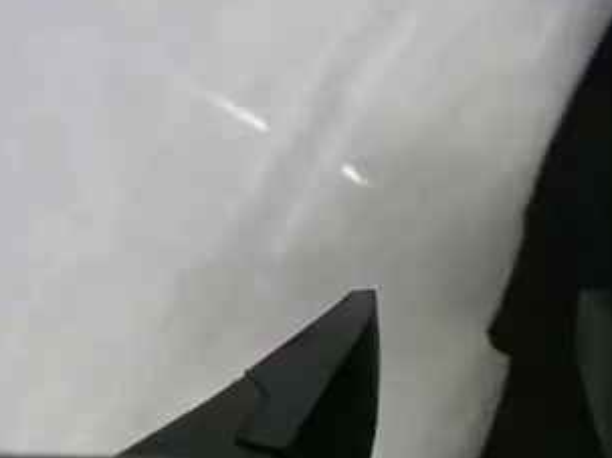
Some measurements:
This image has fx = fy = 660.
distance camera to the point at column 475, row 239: 14.5 cm.
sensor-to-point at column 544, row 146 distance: 14.3 cm.
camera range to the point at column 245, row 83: 15.1 cm.
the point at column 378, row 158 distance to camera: 14.7 cm.
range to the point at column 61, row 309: 15.7 cm.
